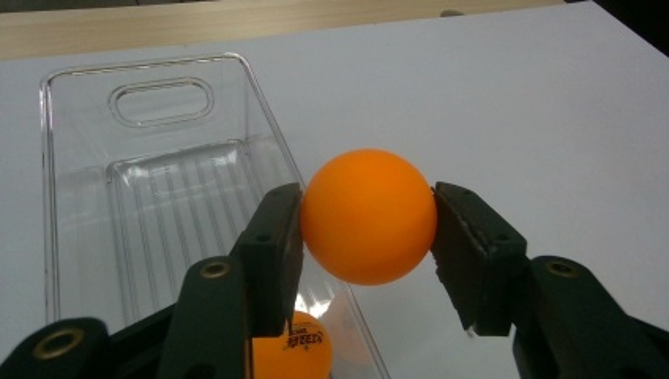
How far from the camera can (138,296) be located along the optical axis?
0.608 ft

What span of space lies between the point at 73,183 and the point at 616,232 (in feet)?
1.311

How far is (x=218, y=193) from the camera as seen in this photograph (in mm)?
227

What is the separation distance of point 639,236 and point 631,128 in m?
0.147

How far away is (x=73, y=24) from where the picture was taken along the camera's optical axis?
1.031 feet

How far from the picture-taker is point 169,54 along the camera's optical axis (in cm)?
28.6

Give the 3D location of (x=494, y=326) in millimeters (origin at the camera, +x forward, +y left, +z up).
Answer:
(72, -34, -29)

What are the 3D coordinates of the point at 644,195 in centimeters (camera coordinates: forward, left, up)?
(30.7, -28.2, -0.6)

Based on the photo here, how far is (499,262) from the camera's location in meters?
0.067

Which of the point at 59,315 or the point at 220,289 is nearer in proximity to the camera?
the point at 220,289

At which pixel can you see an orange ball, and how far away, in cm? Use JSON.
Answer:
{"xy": [366, 215], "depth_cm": 8.0}

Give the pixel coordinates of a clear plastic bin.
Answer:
(85, 182)

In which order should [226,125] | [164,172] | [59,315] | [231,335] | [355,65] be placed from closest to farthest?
[231,335] → [59,315] → [164,172] → [226,125] → [355,65]

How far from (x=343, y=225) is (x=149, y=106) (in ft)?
0.727

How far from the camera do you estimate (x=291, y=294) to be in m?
0.082

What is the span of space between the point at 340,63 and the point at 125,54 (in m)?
0.182

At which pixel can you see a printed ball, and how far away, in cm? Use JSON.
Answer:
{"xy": [292, 351], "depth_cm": 14.8}

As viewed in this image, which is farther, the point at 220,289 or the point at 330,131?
the point at 330,131

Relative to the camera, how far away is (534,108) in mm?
346

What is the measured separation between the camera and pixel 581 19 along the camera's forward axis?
0.479 metres
